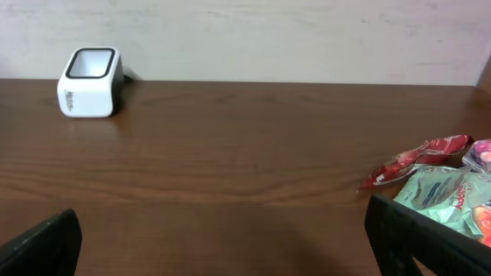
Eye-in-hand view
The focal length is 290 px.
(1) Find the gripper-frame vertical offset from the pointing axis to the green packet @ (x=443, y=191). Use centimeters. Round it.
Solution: The gripper should go 11 cm down.
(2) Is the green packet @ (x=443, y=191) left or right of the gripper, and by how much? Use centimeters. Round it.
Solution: From here, 24 cm right.
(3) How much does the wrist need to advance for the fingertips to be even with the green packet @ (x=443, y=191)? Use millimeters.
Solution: 166 mm from the fingertips.
